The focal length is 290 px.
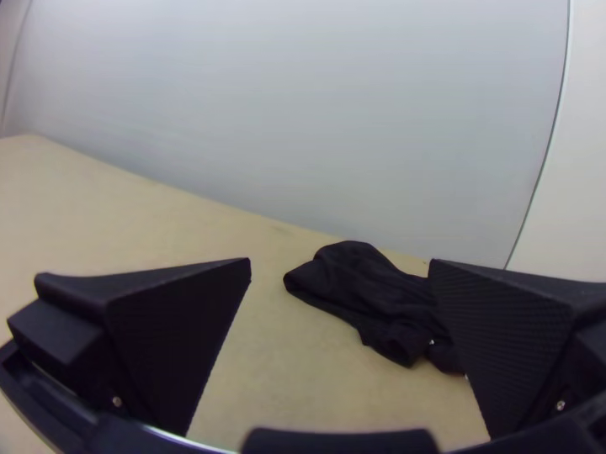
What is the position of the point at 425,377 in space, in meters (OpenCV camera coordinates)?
(0.119, 0.161, 0.250)

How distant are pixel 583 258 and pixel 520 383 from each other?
1065 mm

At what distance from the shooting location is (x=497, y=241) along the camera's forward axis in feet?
2.05

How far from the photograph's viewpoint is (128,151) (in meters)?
0.61

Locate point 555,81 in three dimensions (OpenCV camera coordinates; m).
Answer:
(0.648, -0.362, 0.459)

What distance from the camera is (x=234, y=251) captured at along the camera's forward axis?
0.41m

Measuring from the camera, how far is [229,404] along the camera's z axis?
0.19 m

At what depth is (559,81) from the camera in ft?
1.50

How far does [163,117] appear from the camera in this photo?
575mm

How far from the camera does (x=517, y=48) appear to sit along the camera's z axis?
0.45 m

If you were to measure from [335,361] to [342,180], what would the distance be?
0.41m

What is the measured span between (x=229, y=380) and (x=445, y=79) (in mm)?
639

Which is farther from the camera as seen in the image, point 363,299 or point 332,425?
point 363,299

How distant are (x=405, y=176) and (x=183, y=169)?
0.50m

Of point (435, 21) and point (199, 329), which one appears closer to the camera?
point (199, 329)

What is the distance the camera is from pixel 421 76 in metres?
0.51

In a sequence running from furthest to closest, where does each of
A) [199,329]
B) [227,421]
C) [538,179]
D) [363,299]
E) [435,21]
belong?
[538,179], [435,21], [363,299], [227,421], [199,329]

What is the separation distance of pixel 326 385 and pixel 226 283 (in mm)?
190

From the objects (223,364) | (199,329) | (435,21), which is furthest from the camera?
(435,21)

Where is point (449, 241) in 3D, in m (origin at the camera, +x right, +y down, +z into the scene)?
(0.347, 0.042, 0.631)

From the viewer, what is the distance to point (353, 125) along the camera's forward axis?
0.56 meters

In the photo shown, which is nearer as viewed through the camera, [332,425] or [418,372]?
[332,425]

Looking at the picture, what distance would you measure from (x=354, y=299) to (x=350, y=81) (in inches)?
16.81
